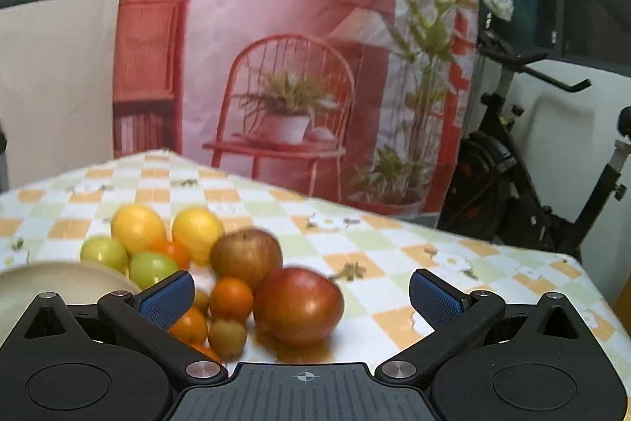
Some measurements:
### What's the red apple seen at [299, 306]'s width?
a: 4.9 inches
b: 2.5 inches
b

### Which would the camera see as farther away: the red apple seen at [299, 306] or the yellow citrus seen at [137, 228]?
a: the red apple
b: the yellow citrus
b

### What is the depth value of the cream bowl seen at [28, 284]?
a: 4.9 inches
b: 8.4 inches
b

